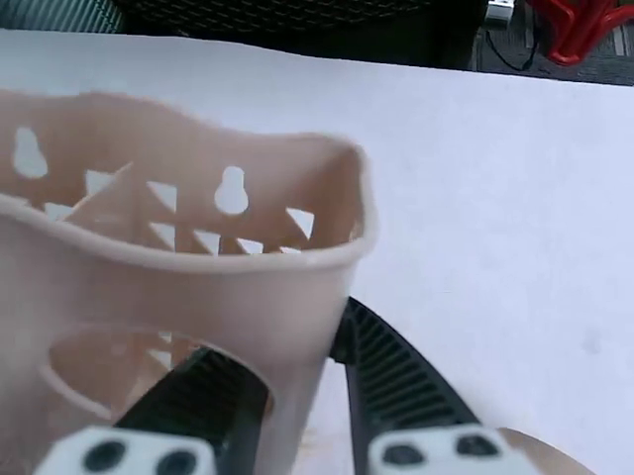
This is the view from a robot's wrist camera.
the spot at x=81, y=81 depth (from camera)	34.7 centimeters
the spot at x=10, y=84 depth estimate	34.8 centimeters
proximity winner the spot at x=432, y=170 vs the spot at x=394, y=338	the spot at x=394, y=338
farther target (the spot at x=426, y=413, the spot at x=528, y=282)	the spot at x=528, y=282
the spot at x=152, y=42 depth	35.8 centimeters
